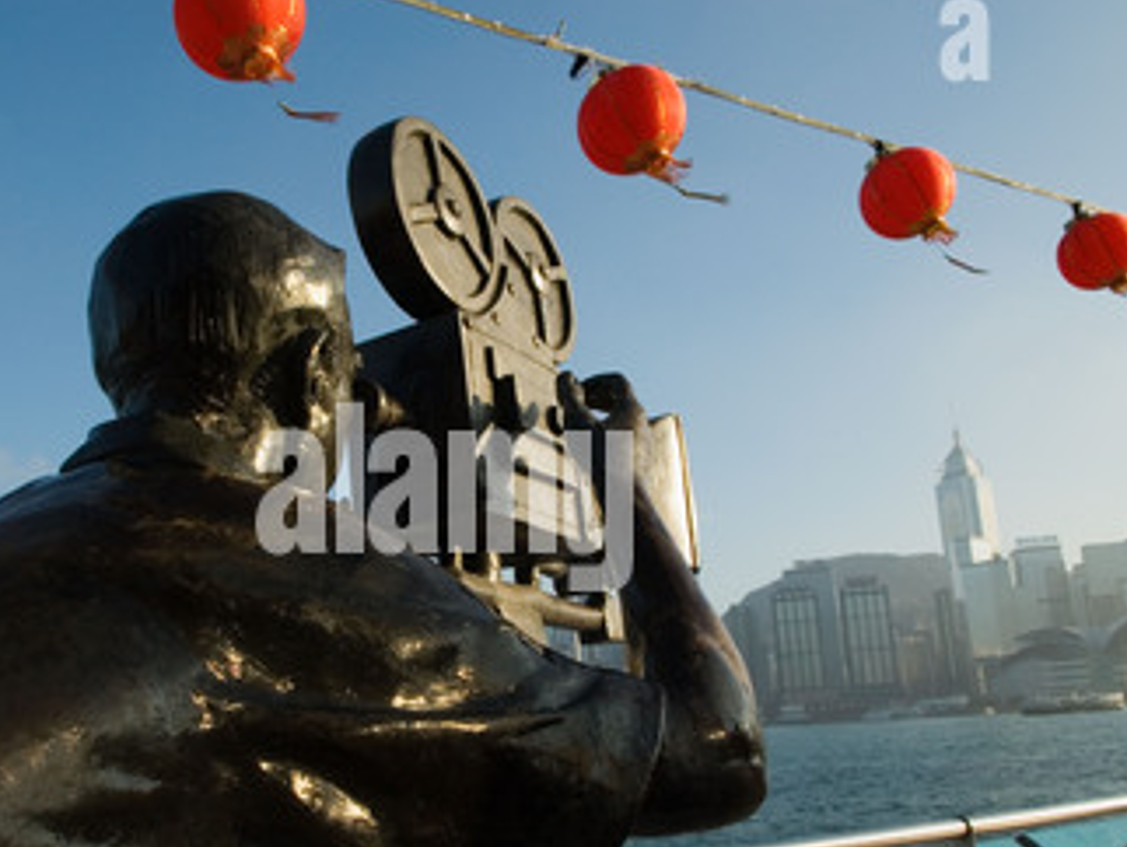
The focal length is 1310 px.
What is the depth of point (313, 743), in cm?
105.6
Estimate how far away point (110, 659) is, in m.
1.014
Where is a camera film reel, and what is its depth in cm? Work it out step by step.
Position in the image: (425, 222)
Edge pixels: (379, 127), (467, 313)
Span in the image = sqrt((467 - 379)^2 + (313 - 127)^2) = 206 px
Real span: about 27.0 cm
Distance from the camera = focal length * real span / span in the image = 1310 * 27.0 / 206 = 171.7 cm
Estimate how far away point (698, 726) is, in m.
1.265
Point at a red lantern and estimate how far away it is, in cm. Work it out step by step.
Position in the image: (635, 124)
Edge pixels: (617, 71), (656, 176)
Span in the image = sqrt((656 - 617)^2 + (176 - 71)^2) = 112 px
Real span: about 28.9 cm
Distance from the camera = focal length * real span / span in the image = 1310 * 28.9 / 112 = 338.0 cm
